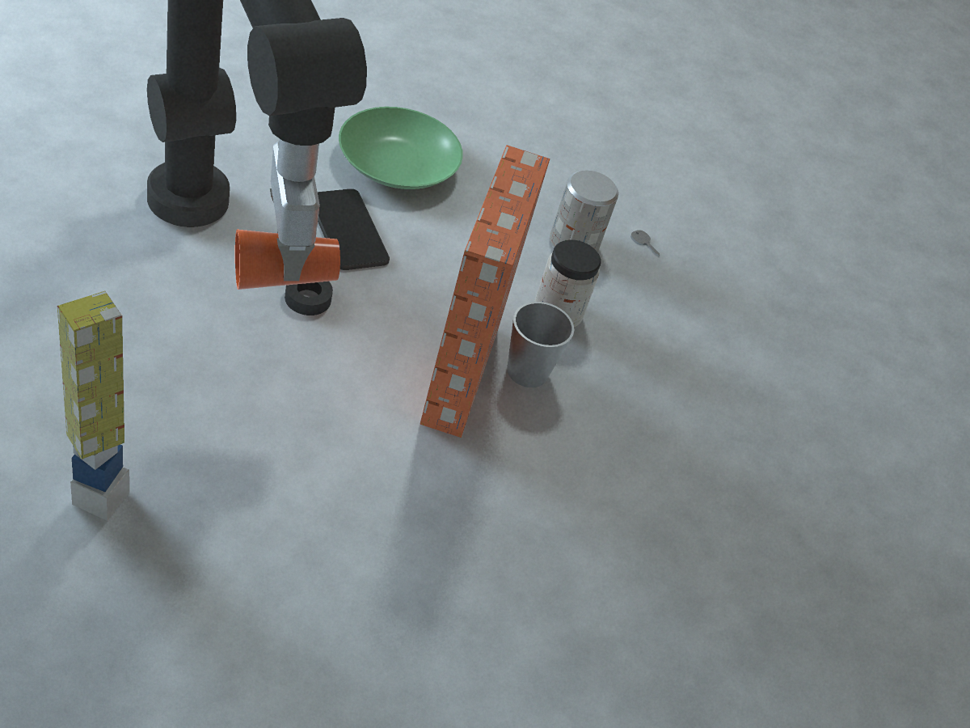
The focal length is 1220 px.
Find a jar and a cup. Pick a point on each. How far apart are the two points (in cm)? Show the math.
Jar: pixel (570, 278), depth: about 158.3 cm
Cup: pixel (269, 263), depth: about 131.3 cm
Offset in the image plane: about 34.1 cm
Depth offset = 158.3 - 131.3 = 27.0 cm
Straight-line distance = sqrt(offset in the image plane^2 + depth offset^2) = sqrt(34.1^2 + 27.0^2) = 43.5 cm
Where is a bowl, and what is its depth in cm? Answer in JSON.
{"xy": [400, 147], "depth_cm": 183.7}
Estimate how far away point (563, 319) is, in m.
1.544
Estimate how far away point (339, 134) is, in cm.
177.7
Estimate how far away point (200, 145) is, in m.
1.567
